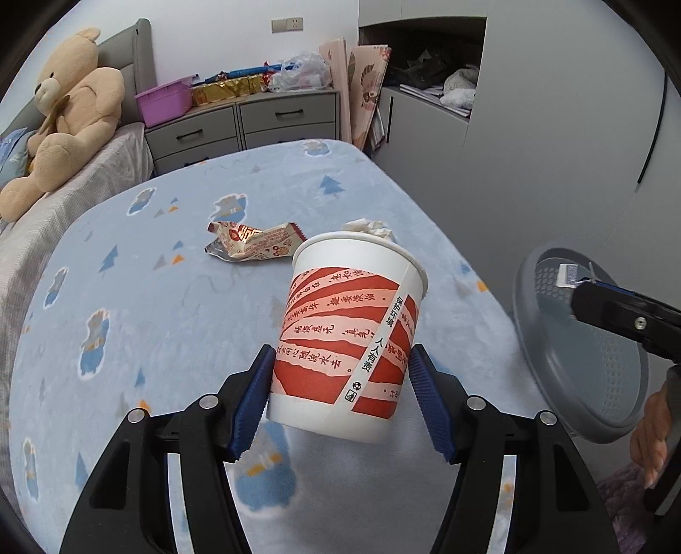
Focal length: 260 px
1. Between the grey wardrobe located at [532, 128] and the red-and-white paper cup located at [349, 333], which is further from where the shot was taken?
The grey wardrobe, I'd say.
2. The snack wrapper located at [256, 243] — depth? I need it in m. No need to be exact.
Somewhere near 0.24 m.
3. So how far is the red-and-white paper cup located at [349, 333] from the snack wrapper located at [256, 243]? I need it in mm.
Best guess: 181 mm.
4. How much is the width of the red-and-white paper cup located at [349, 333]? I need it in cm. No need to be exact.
Just about 6 cm.
